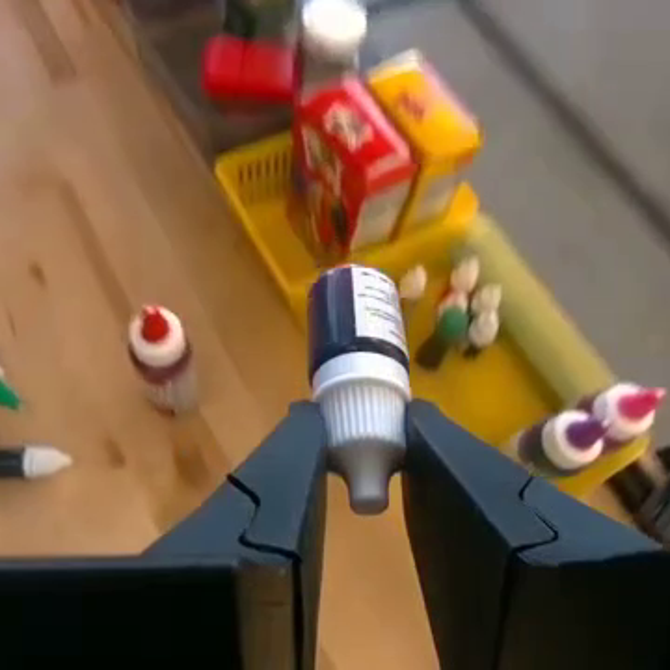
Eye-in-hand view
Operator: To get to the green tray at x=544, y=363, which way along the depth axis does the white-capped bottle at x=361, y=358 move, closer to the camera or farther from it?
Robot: farther
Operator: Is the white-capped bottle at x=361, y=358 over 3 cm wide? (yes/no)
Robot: no
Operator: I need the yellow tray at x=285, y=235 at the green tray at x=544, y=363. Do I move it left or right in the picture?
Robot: right
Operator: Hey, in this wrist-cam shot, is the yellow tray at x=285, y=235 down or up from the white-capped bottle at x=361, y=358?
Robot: up
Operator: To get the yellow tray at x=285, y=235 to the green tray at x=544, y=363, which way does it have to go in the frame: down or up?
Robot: down
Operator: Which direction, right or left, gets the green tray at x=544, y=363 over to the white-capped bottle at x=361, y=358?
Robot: left
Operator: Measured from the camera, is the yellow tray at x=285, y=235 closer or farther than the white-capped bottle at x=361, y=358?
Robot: farther
